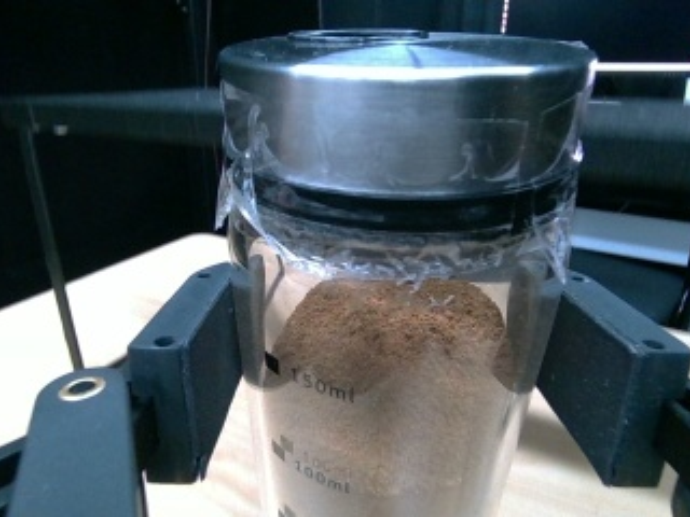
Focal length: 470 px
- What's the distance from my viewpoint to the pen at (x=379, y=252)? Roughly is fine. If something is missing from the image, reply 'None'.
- None
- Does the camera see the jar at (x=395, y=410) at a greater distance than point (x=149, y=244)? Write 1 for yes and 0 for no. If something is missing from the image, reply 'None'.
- 0
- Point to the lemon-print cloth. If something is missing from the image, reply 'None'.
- None
